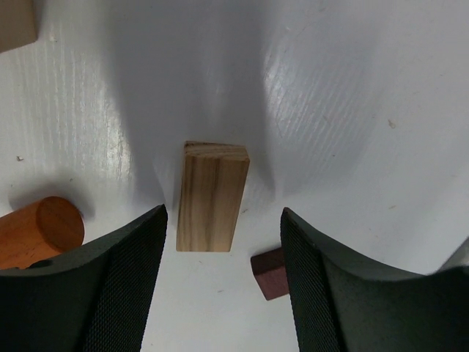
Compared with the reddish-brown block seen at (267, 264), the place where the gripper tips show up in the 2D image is higher.
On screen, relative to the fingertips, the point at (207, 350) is lower.
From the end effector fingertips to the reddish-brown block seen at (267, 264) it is 2.1 inches.
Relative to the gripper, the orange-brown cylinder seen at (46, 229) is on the left.
